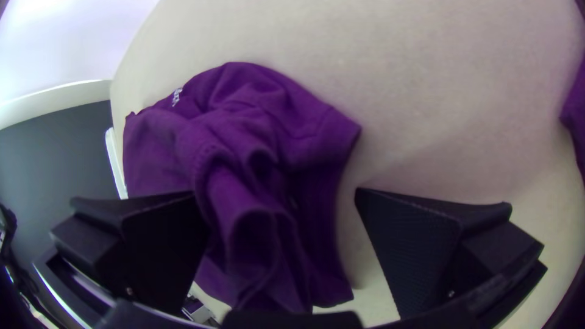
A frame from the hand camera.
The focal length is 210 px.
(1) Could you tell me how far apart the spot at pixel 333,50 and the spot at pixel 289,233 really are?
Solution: about 8.6 centimeters
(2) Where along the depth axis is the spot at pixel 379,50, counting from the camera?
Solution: about 8.1 centimeters
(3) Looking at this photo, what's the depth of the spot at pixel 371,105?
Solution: about 8.9 centimeters
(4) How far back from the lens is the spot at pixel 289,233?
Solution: about 8.6 centimeters
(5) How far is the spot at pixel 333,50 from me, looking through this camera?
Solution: about 9.2 centimeters
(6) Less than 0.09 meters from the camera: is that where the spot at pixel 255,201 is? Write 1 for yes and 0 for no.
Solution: 1
